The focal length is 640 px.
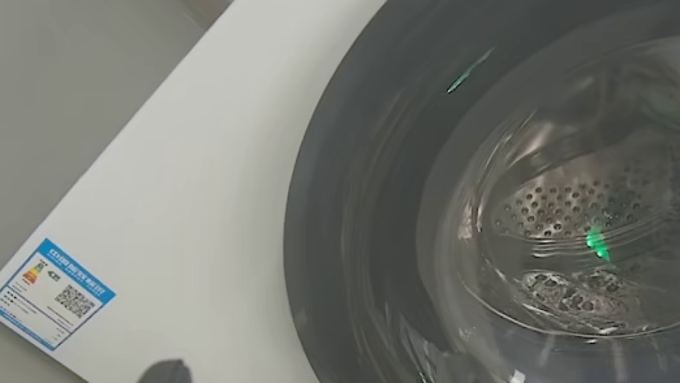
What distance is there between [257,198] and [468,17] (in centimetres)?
17.0

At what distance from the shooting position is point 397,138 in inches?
14.07

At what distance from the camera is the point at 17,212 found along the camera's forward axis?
0.587m

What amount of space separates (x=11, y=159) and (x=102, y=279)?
0.793 ft

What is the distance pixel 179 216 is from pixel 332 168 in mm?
121

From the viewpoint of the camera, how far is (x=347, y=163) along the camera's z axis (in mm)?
362

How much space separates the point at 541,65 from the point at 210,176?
0.669ft

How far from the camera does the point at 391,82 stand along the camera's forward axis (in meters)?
0.339

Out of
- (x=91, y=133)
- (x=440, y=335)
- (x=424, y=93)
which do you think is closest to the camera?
(x=424, y=93)

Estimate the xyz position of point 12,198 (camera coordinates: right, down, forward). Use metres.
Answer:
(-0.305, 0.008, 0.593)

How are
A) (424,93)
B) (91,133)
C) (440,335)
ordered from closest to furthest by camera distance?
(424,93) < (440,335) < (91,133)

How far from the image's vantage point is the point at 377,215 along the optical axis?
382 millimetres

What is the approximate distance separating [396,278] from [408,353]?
0.060m

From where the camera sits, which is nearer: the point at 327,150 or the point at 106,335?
the point at 327,150

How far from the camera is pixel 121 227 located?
0.432 metres

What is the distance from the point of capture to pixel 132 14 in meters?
0.929

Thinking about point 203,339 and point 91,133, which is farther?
point 91,133

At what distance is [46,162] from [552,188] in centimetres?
49.4

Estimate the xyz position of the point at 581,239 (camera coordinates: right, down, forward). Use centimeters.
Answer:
(16.8, 3.5, 45.0)

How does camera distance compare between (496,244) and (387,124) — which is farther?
(496,244)

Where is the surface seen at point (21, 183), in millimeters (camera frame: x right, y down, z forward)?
(-307, -7, 616)

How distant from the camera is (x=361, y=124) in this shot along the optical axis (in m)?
0.351

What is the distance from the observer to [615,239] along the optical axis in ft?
1.468
